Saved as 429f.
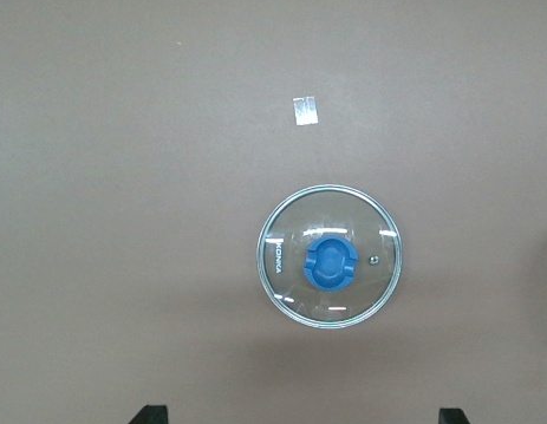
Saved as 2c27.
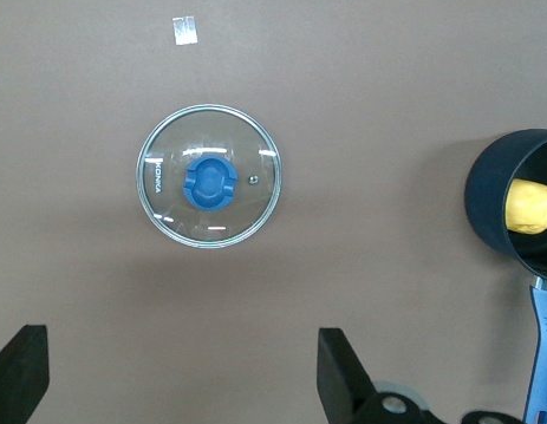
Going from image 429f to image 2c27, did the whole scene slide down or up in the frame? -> Up.
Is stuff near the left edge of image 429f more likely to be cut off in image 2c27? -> Yes.
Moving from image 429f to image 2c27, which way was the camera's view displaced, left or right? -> Right.
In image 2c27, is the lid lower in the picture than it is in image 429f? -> No.
